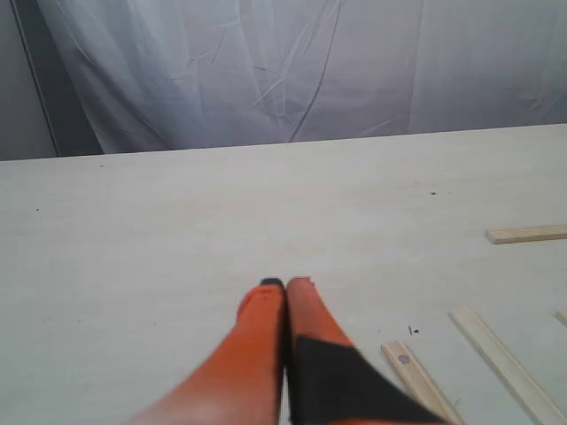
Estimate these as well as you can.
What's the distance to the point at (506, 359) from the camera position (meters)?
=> 0.328 m
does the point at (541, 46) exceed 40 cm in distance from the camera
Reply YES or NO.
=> YES
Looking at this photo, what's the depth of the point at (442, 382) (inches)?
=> 12.3 in
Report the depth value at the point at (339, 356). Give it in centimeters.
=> 7.9 cm
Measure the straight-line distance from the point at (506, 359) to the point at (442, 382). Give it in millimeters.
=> 56 mm
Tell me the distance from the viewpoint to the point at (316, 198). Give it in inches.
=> 21.5 in
